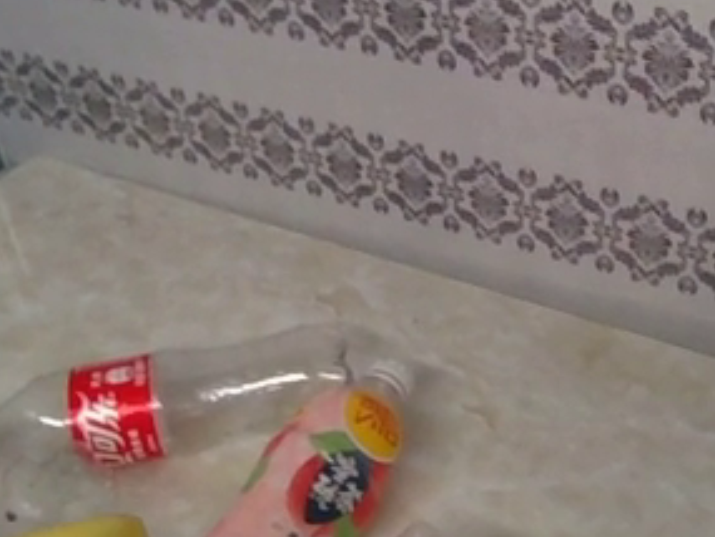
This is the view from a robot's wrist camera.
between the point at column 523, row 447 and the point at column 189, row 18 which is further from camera the point at column 189, row 18
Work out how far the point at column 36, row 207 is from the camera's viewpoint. 876 mm
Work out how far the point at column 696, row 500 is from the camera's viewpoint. 565 mm
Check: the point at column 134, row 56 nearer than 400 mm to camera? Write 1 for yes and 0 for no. 0
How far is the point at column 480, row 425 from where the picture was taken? 630 mm
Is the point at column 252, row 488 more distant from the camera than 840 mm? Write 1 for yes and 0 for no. 0
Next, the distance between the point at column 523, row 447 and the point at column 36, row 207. 481 mm
